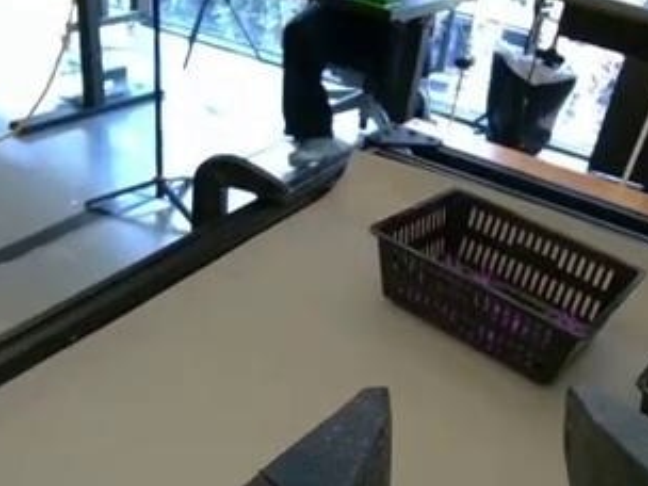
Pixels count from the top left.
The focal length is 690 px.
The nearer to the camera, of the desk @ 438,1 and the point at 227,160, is the point at 227,160.
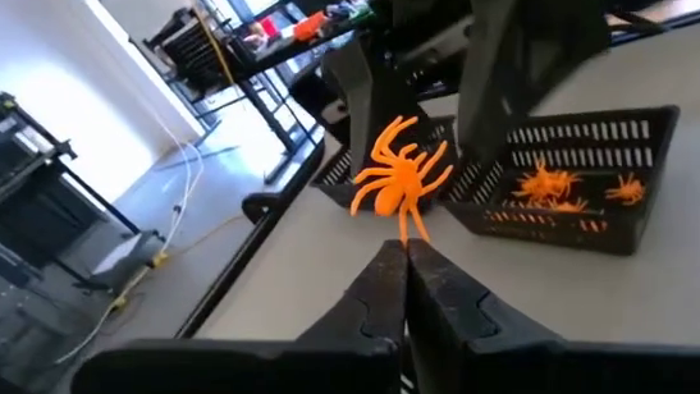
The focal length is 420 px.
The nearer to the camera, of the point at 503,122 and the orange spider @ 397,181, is the point at 503,122.
